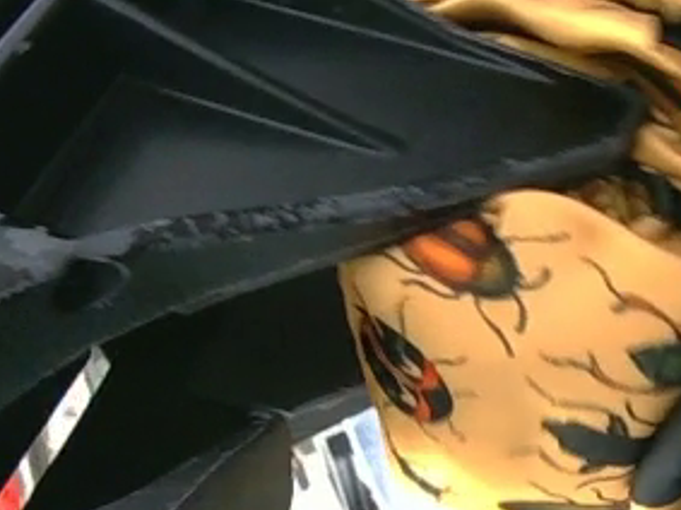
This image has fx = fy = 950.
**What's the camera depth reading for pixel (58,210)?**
Around 137 millimeters.

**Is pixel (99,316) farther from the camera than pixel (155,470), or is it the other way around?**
pixel (155,470)

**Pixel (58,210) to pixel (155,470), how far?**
The distance is about 44 millimeters.

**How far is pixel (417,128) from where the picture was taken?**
Looks like 132 millimeters.

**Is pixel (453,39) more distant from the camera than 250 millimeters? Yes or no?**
No.

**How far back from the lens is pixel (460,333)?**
I'd say 127 millimeters.

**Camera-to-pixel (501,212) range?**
Roughly 123 millimeters from the viewpoint.

